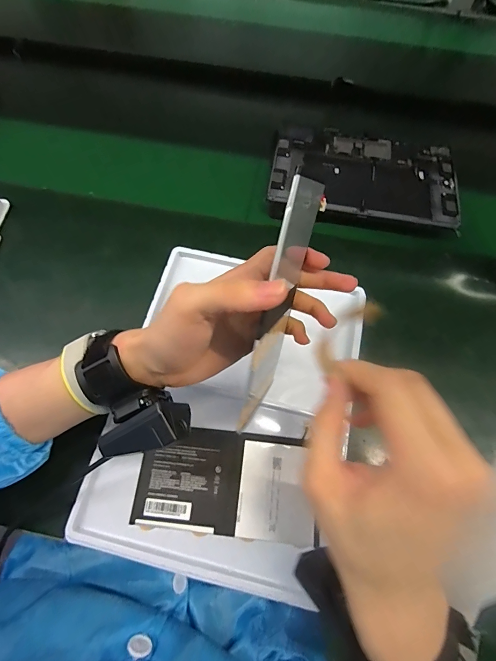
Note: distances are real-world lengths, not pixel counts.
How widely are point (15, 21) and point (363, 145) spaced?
915mm

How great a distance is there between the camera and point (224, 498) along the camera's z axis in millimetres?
319

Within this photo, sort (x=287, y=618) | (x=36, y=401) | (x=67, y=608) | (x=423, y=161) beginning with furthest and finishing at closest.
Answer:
(x=423, y=161) > (x=287, y=618) > (x=67, y=608) > (x=36, y=401)

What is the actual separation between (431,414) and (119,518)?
11.31 inches

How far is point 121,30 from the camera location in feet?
2.396

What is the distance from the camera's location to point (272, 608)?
14.41 inches

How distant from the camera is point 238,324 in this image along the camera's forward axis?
0.844 ft

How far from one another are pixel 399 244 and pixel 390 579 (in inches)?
14.87

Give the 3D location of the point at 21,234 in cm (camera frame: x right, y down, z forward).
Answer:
(-30.3, -12.9, 45.1)

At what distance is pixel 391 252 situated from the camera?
434mm

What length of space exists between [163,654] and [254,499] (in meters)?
0.137

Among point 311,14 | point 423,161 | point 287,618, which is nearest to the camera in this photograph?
point 287,618

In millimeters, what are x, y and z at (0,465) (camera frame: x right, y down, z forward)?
(-194, 106, 264)

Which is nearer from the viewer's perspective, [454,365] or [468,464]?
[468,464]

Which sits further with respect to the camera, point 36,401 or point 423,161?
point 423,161

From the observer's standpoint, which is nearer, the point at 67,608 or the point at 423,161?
the point at 67,608

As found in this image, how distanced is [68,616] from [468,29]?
1199 millimetres

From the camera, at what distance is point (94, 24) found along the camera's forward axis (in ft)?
2.407

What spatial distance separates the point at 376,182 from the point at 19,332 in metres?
0.502

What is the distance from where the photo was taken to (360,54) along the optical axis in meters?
0.691

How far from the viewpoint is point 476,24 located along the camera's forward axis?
731 millimetres

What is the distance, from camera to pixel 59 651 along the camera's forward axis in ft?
0.847

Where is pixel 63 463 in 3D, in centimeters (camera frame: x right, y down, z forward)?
(-18.3, 13.2, 33.4)
